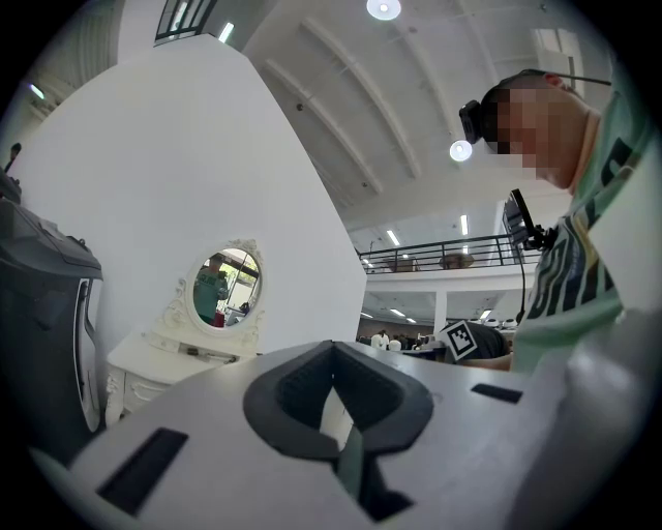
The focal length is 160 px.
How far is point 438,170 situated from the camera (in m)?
3.99

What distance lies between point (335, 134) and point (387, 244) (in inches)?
168.70

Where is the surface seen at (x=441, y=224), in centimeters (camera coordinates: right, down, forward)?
(372.9, -139.4, 454.2)

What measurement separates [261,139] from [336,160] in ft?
14.40

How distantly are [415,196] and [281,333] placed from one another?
5.53 m

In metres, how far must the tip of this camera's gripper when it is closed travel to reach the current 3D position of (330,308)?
1.65

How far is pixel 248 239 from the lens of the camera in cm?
107.0

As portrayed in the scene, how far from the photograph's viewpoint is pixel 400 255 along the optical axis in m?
4.29

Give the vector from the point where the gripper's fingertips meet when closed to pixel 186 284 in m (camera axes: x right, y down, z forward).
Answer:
(-0.892, 0.062, 0.645)

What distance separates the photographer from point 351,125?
3.86 meters

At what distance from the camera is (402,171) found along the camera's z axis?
4.57m

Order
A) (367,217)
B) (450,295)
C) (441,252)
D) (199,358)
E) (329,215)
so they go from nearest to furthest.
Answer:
1. (199,358)
2. (329,215)
3. (450,295)
4. (441,252)
5. (367,217)

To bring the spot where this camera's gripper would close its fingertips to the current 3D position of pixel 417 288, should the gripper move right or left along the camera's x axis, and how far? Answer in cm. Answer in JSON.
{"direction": "right", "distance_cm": 206.8}

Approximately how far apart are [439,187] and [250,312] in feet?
19.26

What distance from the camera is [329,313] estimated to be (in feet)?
5.54

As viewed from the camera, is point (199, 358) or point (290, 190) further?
point (290, 190)

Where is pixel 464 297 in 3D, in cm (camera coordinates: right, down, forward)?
(310.6, 74.8, 292.0)

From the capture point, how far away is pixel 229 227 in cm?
98.6

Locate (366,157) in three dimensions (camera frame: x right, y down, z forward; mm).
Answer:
(1212, -3624, 4581)

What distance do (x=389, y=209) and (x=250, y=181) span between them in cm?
497.5

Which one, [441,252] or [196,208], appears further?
[441,252]

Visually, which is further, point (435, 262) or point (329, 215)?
point (435, 262)

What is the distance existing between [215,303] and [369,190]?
5883 mm

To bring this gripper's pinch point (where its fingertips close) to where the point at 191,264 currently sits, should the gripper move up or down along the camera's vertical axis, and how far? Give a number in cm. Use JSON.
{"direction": "up", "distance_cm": 5.9}

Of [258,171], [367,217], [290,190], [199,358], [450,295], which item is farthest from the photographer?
[367,217]

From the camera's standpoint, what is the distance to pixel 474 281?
8.575 feet

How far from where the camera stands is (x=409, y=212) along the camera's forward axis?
4699 millimetres
